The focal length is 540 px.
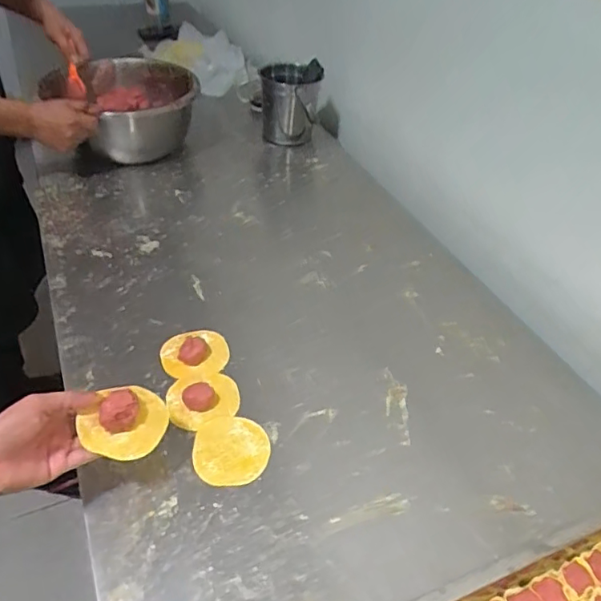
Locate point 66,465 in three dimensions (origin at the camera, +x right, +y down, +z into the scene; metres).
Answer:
(-0.207, 0.146, 0.475)

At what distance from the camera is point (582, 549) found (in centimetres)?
48.6

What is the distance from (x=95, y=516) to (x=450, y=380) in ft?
1.40

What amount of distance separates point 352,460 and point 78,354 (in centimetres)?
35.4

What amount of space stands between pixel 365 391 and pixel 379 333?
101 mm

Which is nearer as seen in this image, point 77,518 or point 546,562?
point 546,562

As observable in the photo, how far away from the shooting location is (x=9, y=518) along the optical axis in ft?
4.09

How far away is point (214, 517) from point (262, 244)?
1.450 ft

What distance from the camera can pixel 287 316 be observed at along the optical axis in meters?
0.72

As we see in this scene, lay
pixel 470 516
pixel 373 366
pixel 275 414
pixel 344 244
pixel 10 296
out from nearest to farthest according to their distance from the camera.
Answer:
1. pixel 470 516
2. pixel 275 414
3. pixel 373 366
4. pixel 344 244
5. pixel 10 296

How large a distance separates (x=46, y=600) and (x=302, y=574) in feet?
3.48

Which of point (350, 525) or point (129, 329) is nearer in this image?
point (350, 525)

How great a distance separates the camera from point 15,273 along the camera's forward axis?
1.00 metres

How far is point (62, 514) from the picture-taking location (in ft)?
4.20

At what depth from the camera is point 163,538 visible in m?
0.50

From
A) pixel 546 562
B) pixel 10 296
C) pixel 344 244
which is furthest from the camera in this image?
pixel 10 296

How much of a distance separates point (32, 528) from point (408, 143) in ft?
3.97

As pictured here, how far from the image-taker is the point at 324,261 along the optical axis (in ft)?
2.67

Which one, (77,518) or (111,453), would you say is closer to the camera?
(111,453)

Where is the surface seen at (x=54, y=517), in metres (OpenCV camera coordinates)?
(-0.584, 0.514, 1.273)

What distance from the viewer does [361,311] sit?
743 millimetres

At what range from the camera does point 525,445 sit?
0.59 m

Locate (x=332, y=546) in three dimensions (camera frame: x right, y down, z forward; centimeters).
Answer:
(3.1, 23.2, 50.6)
